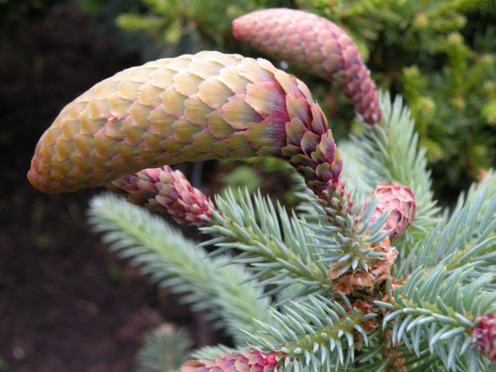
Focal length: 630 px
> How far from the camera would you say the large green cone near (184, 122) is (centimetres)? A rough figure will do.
approx. 16 centimetres
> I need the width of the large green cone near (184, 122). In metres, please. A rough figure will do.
approx. 0.03 metres
